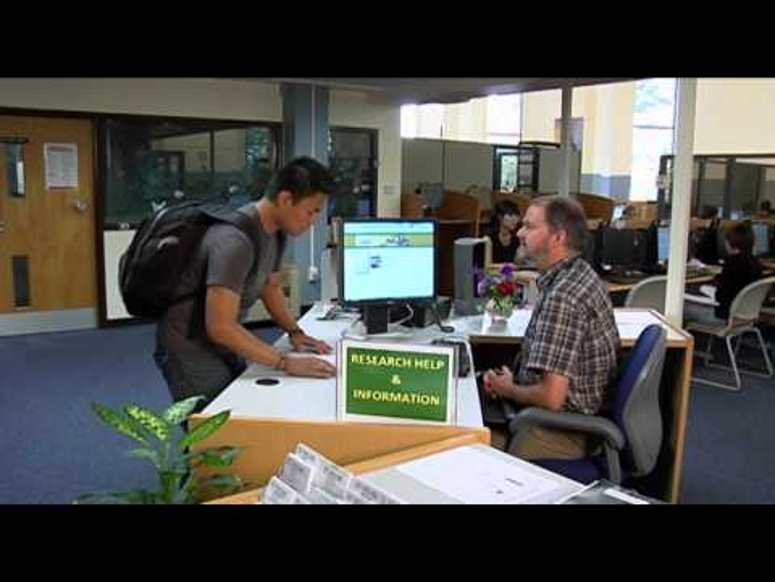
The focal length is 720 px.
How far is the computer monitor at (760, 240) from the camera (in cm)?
643.0
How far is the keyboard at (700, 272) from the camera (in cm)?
576.6
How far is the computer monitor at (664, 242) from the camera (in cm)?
558.6
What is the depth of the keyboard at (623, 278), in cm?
520.3
